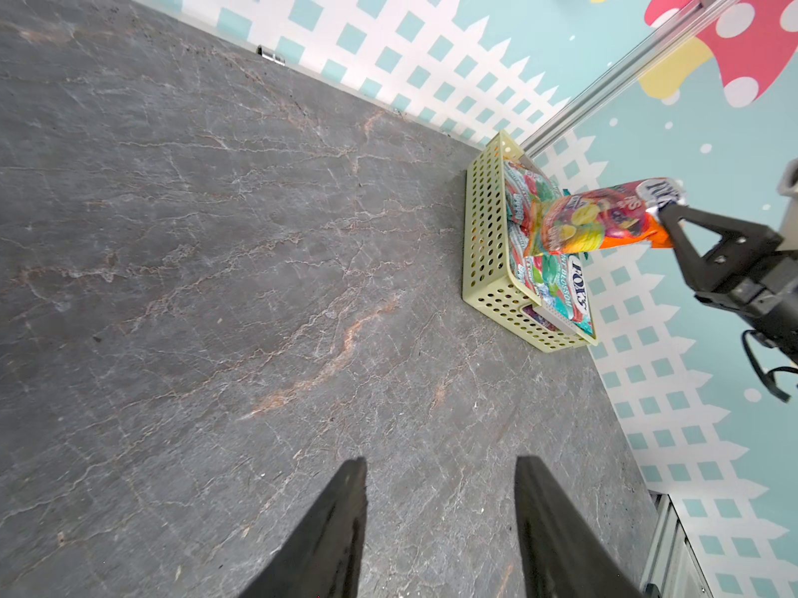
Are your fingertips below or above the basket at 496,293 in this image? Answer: Below.
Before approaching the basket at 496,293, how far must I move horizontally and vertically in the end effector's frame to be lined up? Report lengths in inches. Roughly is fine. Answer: Right: 3 inches; down: 4 inches.
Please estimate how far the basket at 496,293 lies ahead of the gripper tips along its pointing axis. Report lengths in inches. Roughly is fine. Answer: 12 inches.
